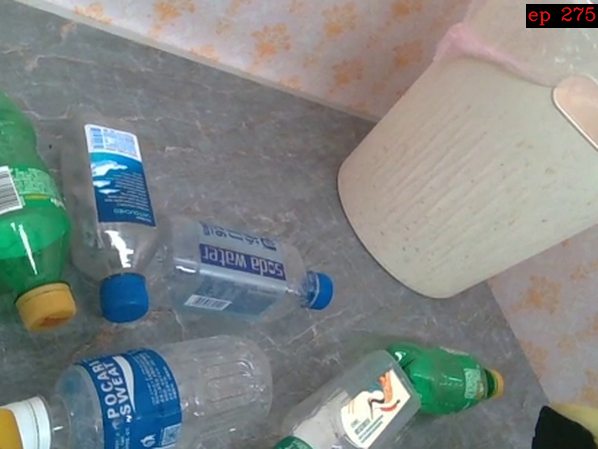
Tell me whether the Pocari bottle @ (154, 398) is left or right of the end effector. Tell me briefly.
Left, as far as I can tell.
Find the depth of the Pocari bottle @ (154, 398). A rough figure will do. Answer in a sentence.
The depth is 28 centimeters.
